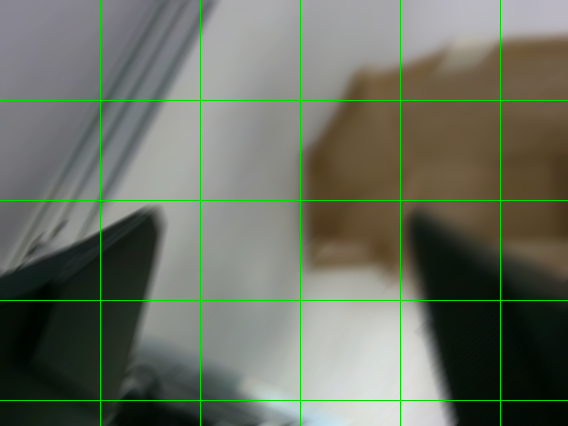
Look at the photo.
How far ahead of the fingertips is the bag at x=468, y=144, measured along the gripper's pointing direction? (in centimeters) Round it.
26
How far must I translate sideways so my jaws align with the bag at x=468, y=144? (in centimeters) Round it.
right: 22
